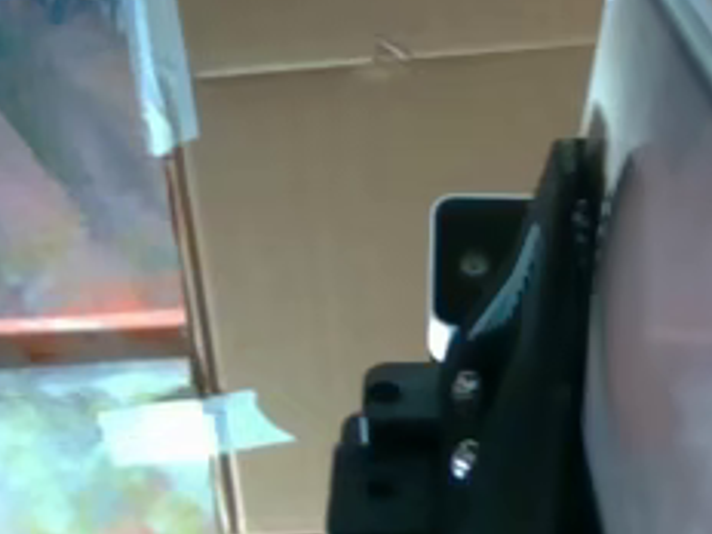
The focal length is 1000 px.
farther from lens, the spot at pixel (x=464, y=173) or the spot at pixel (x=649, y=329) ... The spot at pixel (x=464, y=173).
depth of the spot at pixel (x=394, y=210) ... 31 inches.
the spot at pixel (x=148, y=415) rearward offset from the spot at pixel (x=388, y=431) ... 24 inches.
